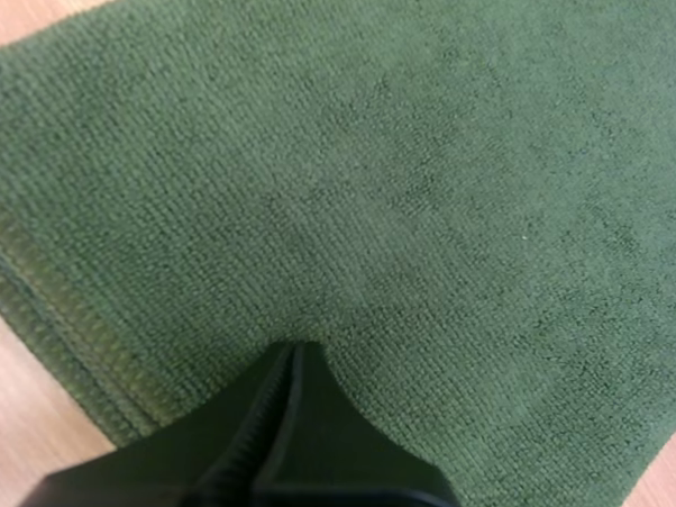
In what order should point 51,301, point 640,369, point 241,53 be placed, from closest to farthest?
1. point 51,301
2. point 241,53
3. point 640,369

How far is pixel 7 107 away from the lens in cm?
10.4

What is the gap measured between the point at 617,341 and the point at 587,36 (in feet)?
0.372

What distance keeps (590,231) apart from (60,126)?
16.7 centimetres

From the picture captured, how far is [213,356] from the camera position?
0.113 meters

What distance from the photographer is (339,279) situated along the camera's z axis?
0.415ft

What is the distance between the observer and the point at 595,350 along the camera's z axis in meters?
0.149

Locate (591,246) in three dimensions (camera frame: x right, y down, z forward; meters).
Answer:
(0.090, -0.002, 0.154)

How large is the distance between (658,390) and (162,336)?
166 millimetres

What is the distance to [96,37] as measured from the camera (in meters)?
0.112

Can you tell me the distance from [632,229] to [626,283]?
2.1cm

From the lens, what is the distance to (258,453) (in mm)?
74

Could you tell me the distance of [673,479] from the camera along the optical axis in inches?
6.43

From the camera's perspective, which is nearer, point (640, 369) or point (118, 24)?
point (118, 24)

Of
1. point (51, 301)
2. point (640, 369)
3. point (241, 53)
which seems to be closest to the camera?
point (51, 301)

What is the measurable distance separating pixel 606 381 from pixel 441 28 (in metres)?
0.133

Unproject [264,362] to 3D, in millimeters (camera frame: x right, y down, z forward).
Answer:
(-18, 26, 105)

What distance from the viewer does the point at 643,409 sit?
0.150 metres

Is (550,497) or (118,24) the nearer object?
(118,24)

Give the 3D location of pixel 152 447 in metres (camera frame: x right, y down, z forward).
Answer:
(-0.027, 0.029, 0.064)

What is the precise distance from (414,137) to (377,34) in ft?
0.115

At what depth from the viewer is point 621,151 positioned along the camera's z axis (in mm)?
162
